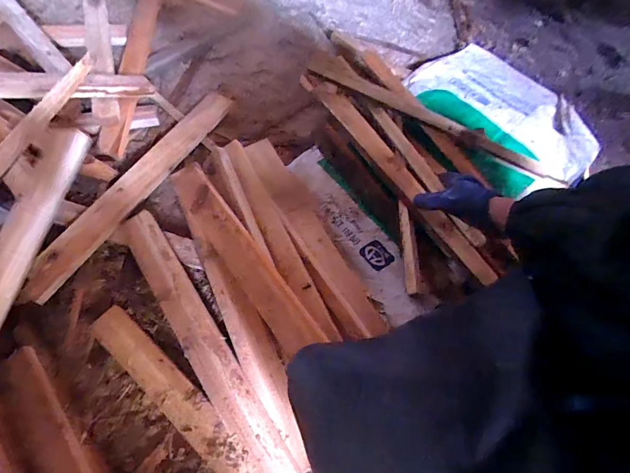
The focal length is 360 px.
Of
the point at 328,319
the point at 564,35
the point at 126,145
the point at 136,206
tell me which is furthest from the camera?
the point at 564,35

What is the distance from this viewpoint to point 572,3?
37.99 inches

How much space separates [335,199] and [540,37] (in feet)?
2.381

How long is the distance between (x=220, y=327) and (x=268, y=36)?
68.0 cm

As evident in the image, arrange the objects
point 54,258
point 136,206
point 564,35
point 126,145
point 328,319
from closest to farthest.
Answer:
point 328,319 < point 54,258 < point 136,206 < point 126,145 < point 564,35

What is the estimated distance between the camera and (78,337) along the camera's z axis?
0.550m

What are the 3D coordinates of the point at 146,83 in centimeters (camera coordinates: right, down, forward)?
(-32.0, -28.9, 67.5)

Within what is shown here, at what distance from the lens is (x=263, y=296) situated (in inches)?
19.81

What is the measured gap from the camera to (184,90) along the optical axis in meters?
0.769

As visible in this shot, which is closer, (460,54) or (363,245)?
(363,245)

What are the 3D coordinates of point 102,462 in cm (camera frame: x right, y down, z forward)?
(-28.7, 30.6, 48.2)

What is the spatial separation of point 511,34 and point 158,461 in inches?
45.35

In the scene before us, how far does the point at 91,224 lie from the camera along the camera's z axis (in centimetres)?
58.7

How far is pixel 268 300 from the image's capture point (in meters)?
0.500

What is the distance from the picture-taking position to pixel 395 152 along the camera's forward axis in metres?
0.636

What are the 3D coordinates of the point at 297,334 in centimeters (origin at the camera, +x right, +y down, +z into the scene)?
(-2.3, 13.0, 47.2)

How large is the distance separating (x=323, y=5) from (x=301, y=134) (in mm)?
386

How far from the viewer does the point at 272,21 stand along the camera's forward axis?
2.822 feet

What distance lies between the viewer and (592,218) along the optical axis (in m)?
0.350

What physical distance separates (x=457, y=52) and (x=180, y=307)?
0.806 metres

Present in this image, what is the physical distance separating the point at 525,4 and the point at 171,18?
911mm

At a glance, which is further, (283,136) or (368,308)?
(283,136)

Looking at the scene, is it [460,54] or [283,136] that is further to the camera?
[460,54]
